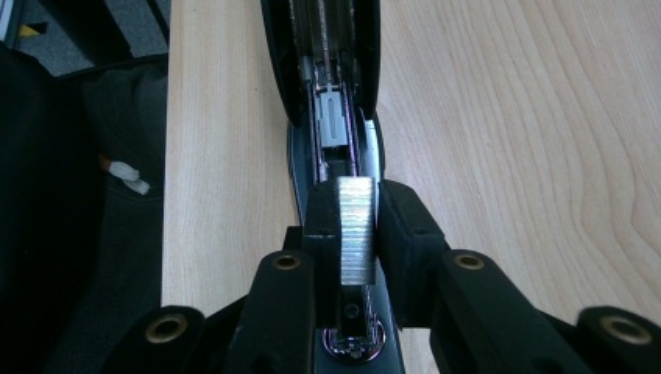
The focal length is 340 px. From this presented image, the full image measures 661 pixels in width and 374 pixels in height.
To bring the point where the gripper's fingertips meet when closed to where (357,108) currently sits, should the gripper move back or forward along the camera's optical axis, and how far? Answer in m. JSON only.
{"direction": "forward", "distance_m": 0.055}

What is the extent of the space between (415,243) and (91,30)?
49.4 centimetres

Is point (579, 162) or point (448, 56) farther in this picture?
point (448, 56)

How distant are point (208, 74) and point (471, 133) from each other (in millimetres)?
170

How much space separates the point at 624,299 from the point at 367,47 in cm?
17.3

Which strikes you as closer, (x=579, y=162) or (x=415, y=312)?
(x=415, y=312)

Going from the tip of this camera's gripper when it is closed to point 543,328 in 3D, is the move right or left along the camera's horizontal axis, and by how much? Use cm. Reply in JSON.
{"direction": "right", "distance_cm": 2.4}

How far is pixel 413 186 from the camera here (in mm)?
189

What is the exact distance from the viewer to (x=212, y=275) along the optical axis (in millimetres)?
181

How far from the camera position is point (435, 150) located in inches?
7.68

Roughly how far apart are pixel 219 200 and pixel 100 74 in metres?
0.272

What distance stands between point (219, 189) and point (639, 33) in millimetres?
276

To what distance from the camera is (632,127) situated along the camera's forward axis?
7.56 inches

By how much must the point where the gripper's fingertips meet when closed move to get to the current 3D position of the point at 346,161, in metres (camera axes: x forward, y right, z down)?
(0.042, -0.001, -0.018)

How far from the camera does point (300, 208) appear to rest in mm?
175

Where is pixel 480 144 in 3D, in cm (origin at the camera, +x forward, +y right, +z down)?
(19.5, 8.7, -2.4)

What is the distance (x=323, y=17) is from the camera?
14.7cm

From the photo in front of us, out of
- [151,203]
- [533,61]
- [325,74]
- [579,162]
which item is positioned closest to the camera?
[325,74]

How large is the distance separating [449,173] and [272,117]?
110mm

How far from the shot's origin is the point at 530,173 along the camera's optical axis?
0.187m

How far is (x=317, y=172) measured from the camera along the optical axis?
15.3 cm

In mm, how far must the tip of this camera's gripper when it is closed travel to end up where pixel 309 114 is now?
69

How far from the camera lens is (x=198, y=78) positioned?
0.221 m

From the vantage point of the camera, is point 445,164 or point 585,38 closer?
point 445,164

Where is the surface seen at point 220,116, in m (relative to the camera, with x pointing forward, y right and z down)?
(0.211, -0.068, -0.044)

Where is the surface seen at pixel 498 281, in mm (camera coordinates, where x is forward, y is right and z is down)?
(63, 31, 18)

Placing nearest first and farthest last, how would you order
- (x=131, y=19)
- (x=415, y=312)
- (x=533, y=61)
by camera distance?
(x=415, y=312), (x=533, y=61), (x=131, y=19)
